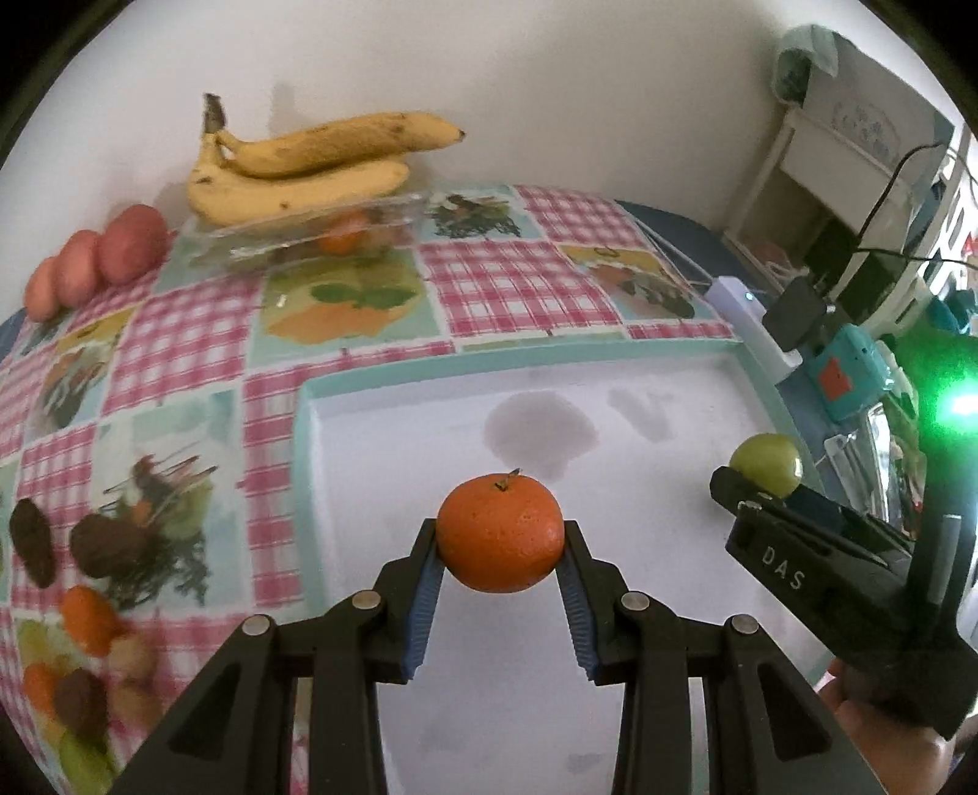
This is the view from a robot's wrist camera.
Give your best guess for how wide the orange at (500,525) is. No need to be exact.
Approx. 3 cm.
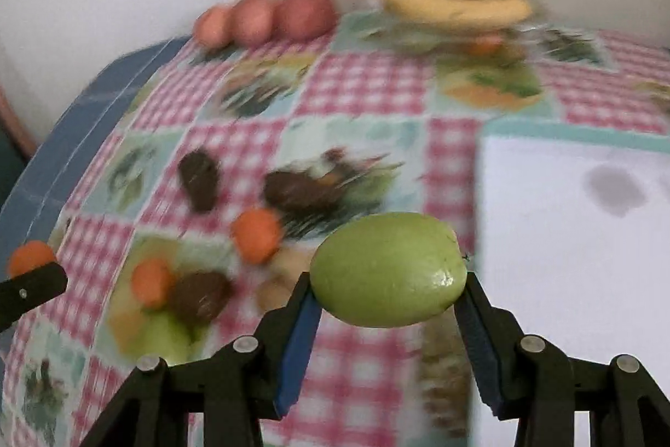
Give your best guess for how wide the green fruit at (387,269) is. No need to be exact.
Approx. 5 cm.
